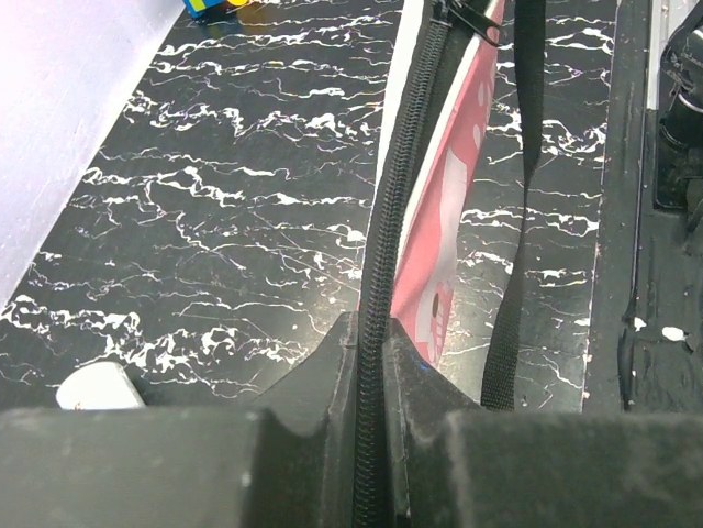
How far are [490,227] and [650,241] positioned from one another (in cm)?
15.6

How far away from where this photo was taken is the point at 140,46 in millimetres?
797

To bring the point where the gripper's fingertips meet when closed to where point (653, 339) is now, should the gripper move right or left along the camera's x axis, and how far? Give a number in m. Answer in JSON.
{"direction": "right", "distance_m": 0.267}

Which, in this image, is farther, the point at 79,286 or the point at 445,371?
the point at 79,286

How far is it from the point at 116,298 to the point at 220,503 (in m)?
0.63

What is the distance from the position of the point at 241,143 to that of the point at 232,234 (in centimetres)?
14.6

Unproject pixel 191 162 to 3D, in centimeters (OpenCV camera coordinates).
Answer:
(-22.0, -14.1, 67.2)

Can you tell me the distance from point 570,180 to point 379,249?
44.2 centimetres

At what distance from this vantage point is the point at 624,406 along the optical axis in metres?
0.40

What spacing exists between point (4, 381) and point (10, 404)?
3.4 cm

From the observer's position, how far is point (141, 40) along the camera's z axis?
800mm

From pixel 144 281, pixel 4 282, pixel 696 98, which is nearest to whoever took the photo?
pixel 696 98

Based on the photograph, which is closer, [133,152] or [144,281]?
[144,281]

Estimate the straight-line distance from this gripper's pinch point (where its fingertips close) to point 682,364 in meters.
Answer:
0.38

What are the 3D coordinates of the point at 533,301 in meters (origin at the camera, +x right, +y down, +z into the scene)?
(0.178, 0.037, 0.455)

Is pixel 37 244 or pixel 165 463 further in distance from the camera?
pixel 37 244

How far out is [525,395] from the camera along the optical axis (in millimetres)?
419

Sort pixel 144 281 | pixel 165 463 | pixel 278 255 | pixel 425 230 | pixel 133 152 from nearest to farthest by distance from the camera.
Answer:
pixel 165 463 → pixel 425 230 → pixel 278 255 → pixel 144 281 → pixel 133 152

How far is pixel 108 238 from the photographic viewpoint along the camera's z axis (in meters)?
0.65

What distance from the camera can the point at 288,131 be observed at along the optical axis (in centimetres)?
64.8

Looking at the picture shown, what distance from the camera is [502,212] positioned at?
506mm

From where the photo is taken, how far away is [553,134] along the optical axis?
1.749ft

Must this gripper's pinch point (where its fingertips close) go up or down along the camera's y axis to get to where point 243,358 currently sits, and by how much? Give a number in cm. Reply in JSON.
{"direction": "down", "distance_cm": 8.1}

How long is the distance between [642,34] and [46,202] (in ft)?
2.67

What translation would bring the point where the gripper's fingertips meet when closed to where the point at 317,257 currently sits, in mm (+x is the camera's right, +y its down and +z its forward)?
(-43, -26, 396)

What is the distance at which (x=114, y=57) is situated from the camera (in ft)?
2.49

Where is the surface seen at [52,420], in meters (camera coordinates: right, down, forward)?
(-0.021, 0.011, 0.034)
